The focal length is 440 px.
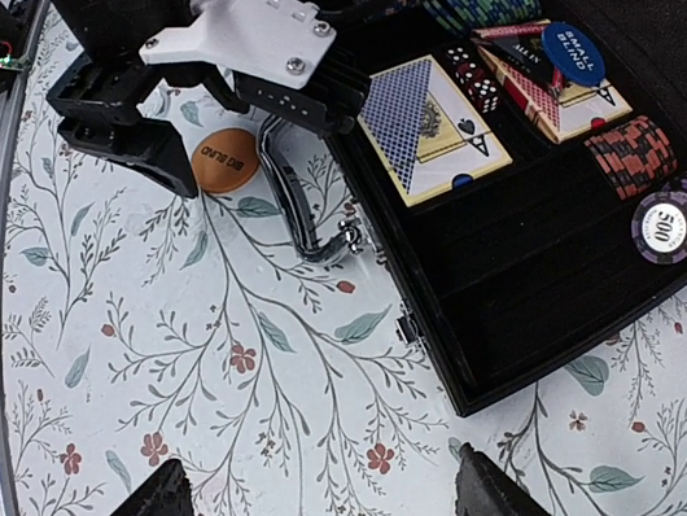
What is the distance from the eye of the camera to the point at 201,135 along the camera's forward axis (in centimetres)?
28.5

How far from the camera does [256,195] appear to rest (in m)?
0.261

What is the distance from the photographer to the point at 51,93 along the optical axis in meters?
0.175

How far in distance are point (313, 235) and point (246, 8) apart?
0.127 m

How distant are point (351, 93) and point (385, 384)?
137 millimetres

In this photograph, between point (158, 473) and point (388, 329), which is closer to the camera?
point (158, 473)

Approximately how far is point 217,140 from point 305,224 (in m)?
0.091

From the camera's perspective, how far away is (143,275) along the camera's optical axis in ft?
0.825

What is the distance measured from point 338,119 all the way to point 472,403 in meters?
0.130

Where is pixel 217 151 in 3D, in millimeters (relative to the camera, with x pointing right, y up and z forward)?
(-82, 69, 273)

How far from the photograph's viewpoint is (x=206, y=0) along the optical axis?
166mm

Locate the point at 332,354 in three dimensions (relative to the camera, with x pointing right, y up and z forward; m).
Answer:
(-0.005, -0.049, 0.222)

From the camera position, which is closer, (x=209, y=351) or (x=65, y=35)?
(x=209, y=351)

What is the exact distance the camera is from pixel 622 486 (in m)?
0.176

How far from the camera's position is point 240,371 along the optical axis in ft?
0.735

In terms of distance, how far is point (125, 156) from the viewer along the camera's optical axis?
0.182m

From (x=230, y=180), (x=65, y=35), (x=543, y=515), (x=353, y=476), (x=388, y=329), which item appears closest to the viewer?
(x=543, y=515)
